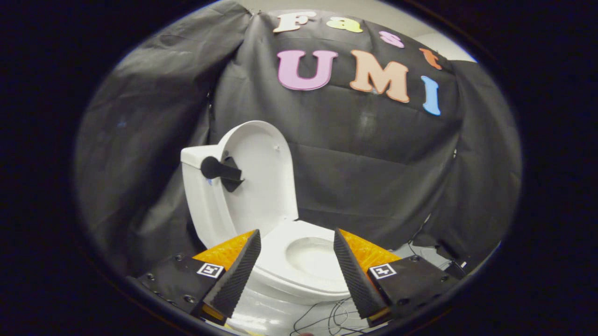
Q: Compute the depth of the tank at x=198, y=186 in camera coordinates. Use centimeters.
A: 30.2 centimetres
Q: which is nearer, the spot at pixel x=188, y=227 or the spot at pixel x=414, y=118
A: The spot at pixel x=188, y=227
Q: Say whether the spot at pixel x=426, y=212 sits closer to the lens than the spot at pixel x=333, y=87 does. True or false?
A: False
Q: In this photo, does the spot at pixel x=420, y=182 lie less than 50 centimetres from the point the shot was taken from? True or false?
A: False
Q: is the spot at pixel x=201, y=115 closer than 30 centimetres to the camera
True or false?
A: False
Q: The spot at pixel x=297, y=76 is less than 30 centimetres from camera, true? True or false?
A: False
